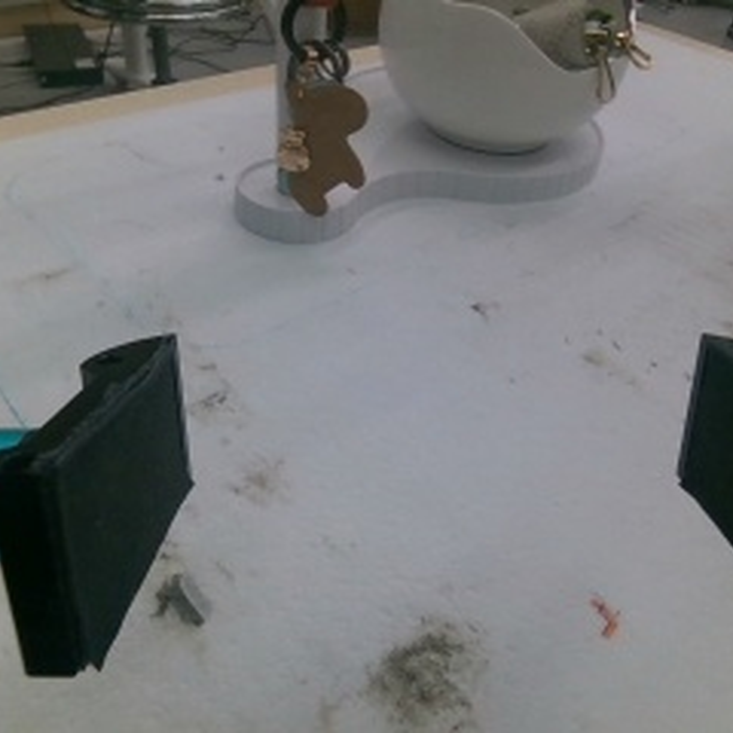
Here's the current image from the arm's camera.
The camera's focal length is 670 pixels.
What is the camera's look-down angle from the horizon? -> 42°
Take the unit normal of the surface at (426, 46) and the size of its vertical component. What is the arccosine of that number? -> 85°
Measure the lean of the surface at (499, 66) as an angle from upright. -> 7°
